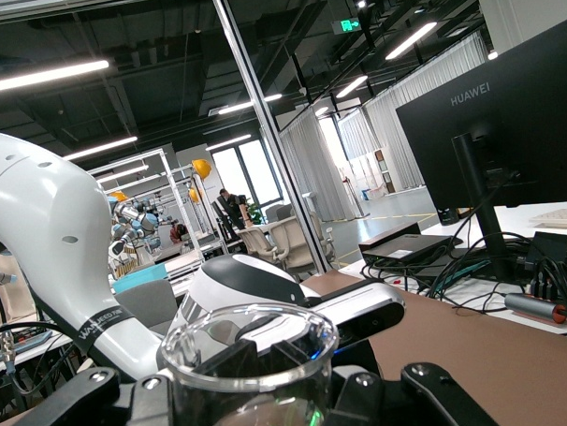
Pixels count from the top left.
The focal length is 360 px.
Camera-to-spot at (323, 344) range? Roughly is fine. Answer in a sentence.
It's about 13 cm away.
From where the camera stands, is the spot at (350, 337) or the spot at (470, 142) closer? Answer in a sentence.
That's the spot at (350, 337).
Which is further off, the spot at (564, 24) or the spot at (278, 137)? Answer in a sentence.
It would be the spot at (278, 137).
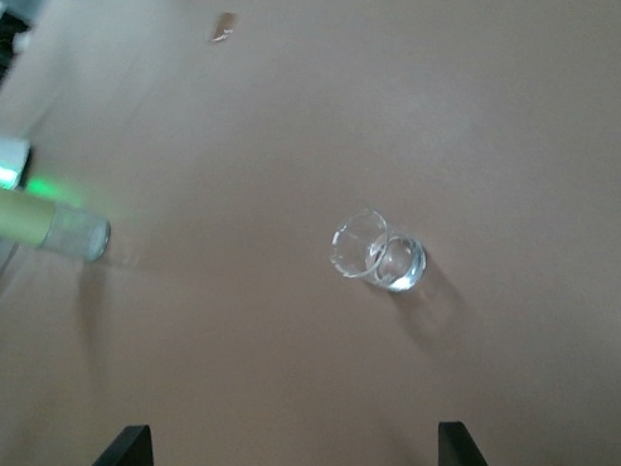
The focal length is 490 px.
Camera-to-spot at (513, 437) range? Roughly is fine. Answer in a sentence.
It's about 29 cm away.
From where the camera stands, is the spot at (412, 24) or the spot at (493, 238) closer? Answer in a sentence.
That's the spot at (493, 238).
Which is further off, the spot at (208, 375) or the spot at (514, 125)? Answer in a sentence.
It would be the spot at (208, 375).
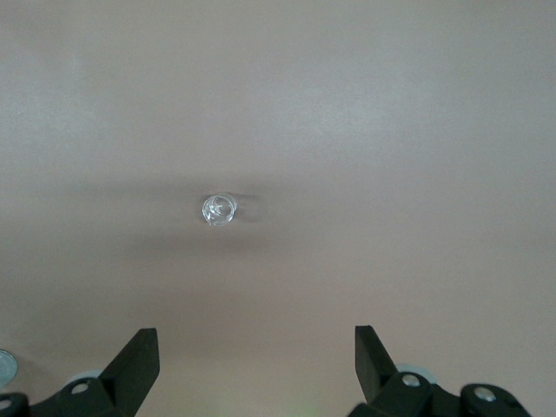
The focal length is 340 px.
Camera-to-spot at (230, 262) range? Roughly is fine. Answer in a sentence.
It's about 63 cm away.
